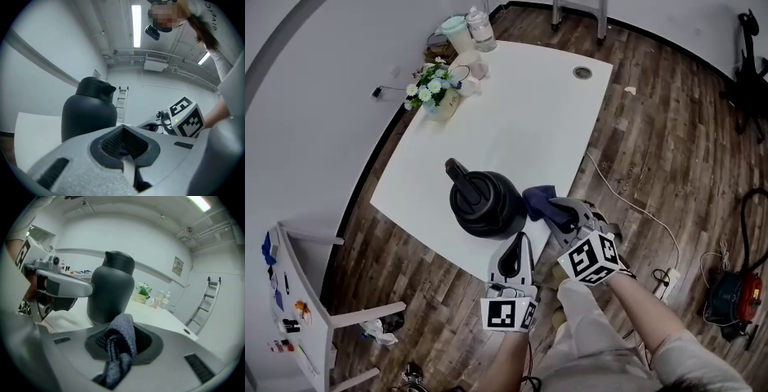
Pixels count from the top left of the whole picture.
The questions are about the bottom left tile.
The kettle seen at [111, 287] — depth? 130 mm
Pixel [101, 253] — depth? 1459 mm
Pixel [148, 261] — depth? 1389 mm
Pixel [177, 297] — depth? 1635 mm
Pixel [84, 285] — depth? 90 mm
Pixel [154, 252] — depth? 1319 mm
